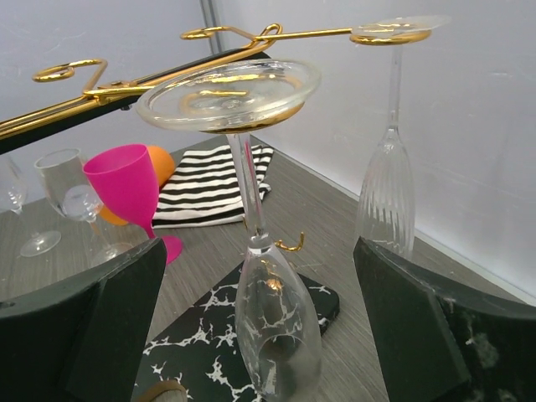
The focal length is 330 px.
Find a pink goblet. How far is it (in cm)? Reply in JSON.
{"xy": [121, 175], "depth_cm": 39.9}
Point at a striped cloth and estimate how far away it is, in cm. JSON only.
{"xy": [199, 196], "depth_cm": 61.9}
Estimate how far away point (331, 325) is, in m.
0.359
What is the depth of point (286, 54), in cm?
60.8
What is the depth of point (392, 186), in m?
0.269
